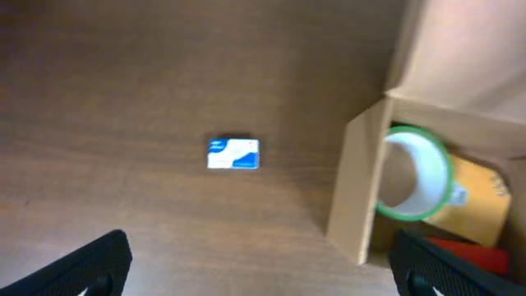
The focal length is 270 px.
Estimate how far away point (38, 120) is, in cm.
31.4
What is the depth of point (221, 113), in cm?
31.4
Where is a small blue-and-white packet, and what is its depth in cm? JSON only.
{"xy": [233, 154], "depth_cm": 29.0}
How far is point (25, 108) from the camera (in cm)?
31.6
